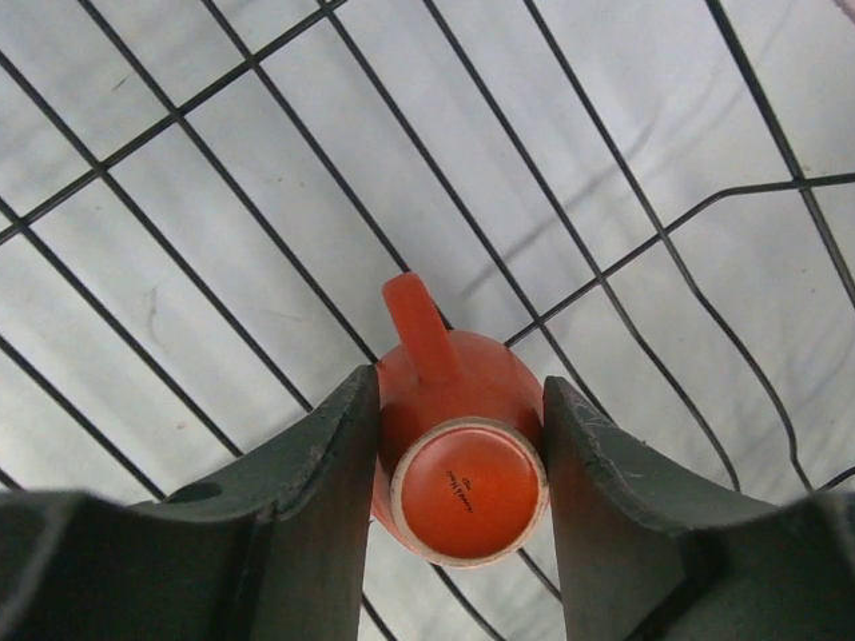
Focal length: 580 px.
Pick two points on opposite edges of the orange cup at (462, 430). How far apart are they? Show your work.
Physical size: about 5.9 cm
Edges: (458, 566), (465, 332)
Size in the image = sqrt((465 - 458)^2 + (566 - 332)^2) = 234 px
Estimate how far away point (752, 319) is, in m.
0.24
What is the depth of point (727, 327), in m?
0.24
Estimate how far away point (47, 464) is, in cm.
19.3
